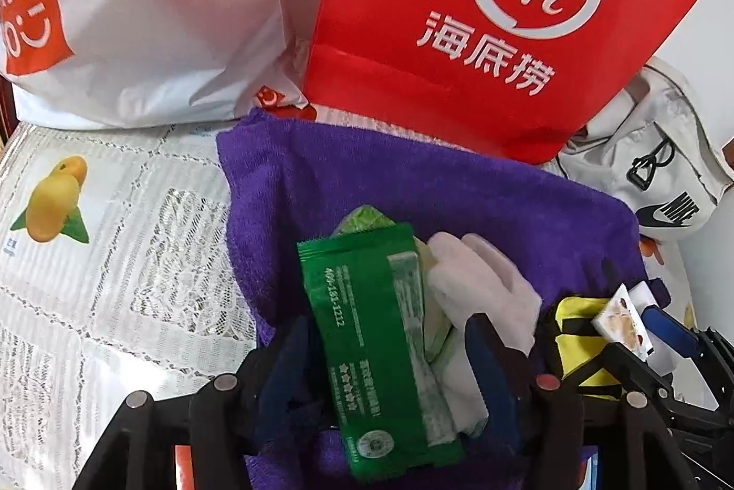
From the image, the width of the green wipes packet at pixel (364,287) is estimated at 1.7 inches.
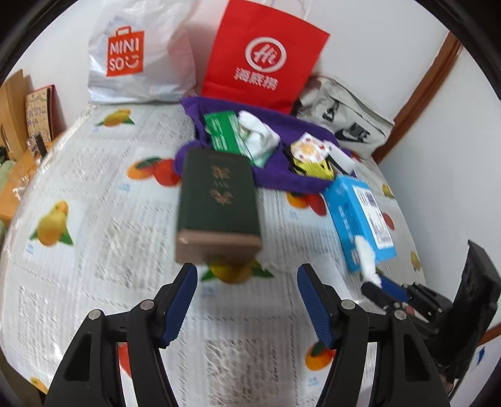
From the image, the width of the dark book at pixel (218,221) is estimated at 2.9 inches.
